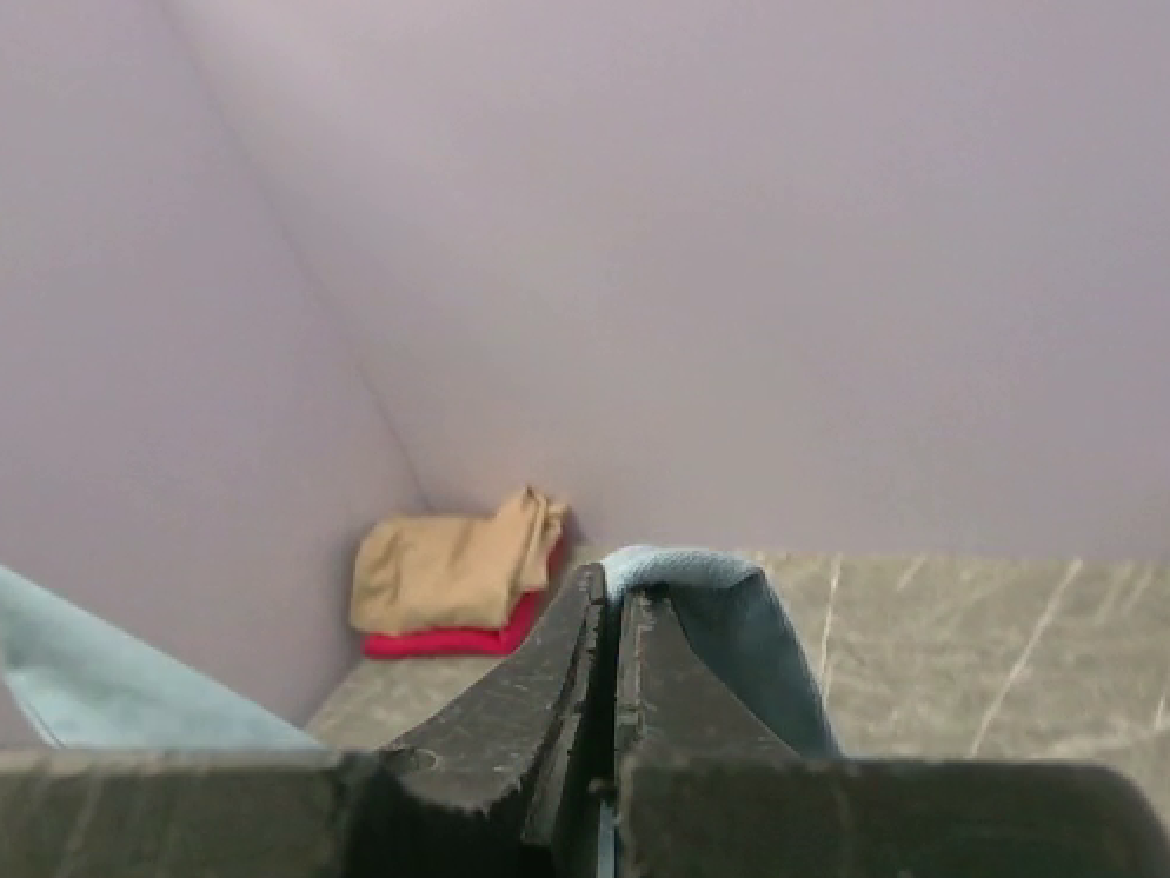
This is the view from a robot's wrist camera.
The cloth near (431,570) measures 245 millimeters across.
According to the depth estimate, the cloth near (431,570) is 1120 millimeters from the camera.
